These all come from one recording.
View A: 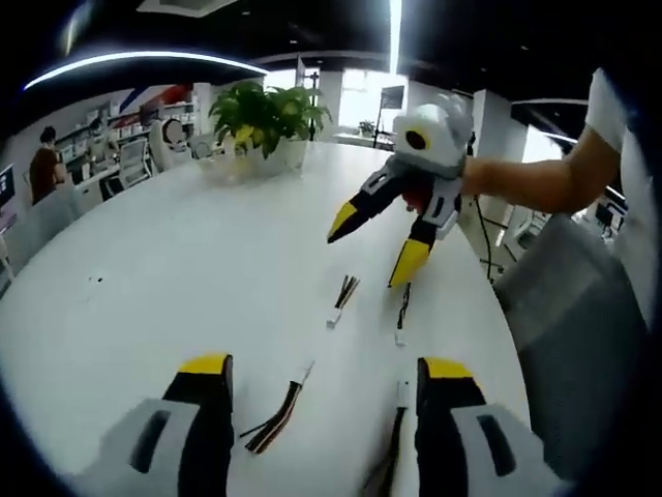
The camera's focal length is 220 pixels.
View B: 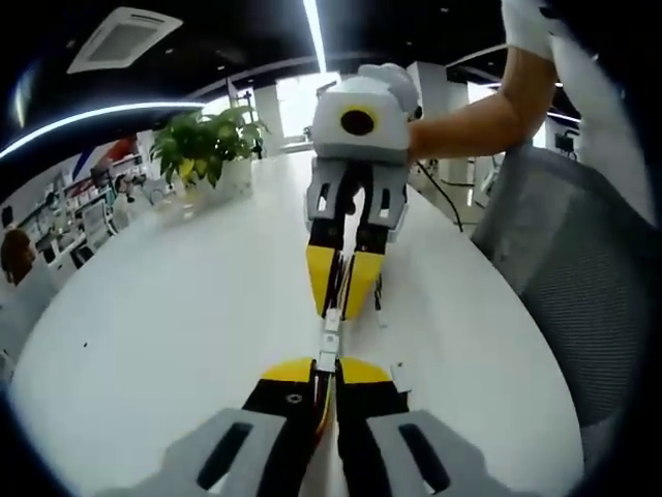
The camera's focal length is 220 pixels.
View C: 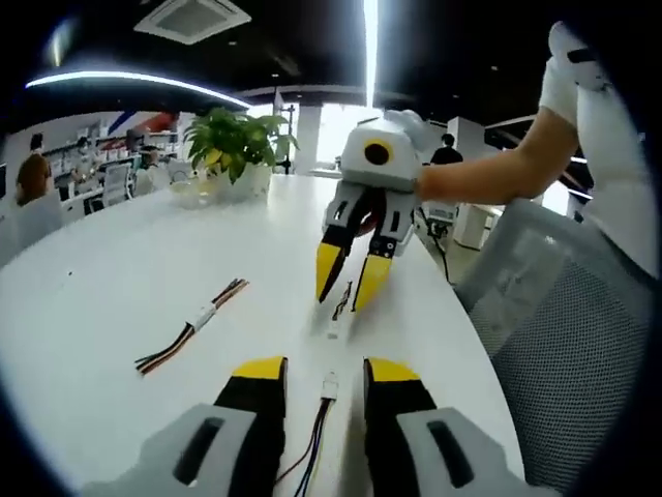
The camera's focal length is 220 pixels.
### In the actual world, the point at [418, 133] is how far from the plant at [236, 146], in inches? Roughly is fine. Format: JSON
{"result_in": 22}

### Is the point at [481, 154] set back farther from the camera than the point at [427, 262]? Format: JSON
{"result": true}

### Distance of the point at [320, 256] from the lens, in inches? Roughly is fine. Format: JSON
{"result_in": 7}

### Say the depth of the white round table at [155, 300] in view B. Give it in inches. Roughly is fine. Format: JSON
{"result_in": 10}

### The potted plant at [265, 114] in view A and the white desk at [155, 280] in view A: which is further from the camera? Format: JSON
{"result": "potted plant"}

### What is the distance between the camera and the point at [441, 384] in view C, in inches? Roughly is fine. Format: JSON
{"result_in": 5}

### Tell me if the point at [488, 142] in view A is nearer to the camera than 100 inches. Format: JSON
{"result": false}

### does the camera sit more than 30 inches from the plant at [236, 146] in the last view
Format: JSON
{"result": false}

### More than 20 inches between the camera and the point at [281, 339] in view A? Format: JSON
{"result": false}

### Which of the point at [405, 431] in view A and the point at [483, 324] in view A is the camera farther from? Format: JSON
{"result": "point at [483, 324] in view A"}

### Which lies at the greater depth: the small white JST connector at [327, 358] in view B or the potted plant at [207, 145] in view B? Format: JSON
{"result": "potted plant"}

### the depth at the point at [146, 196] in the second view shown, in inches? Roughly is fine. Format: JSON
{"result_in": 36}

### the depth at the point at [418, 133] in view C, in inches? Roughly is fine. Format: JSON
{"result_in": 7}

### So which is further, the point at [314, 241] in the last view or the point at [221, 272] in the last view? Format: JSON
{"result": "point at [314, 241] in the last view"}

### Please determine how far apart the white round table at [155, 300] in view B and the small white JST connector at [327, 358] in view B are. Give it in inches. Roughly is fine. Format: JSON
{"result_in": 11}

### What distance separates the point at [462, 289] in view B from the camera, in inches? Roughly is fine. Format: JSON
{"result_in": 8}

